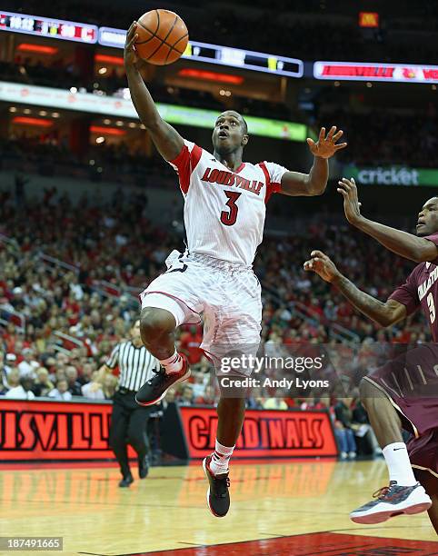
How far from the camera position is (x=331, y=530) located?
28.9ft

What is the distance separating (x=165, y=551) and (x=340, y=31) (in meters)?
33.8

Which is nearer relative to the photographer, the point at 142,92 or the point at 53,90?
the point at 142,92

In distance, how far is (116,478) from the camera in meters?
13.6

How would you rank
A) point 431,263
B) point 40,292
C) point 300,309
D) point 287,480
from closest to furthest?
point 431,263 → point 287,480 → point 40,292 → point 300,309

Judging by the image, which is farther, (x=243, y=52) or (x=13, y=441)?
(x=243, y=52)

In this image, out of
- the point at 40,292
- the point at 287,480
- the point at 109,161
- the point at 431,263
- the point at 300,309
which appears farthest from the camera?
the point at 109,161

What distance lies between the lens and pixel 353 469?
1698cm

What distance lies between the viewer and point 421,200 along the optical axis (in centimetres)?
3862

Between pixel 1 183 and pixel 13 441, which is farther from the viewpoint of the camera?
pixel 1 183

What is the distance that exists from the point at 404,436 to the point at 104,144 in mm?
22169

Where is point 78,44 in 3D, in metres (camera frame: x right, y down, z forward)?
(-5.04, -8.40, 31.97)

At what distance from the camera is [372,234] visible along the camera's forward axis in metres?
5.86

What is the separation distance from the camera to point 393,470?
5895 millimetres

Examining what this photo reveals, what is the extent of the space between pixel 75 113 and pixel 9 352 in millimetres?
18650

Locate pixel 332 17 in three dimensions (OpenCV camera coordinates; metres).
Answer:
(5.04, -11.59, 39.62)

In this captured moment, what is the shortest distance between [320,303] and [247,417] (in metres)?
10.8

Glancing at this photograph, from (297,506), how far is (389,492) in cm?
539

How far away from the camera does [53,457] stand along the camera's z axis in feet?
49.4

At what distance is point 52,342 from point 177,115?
1635 cm

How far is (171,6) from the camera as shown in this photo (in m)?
36.8

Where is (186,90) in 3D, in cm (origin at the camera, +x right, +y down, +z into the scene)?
(-124, -721, 3422)

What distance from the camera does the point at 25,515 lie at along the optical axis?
30.2 ft
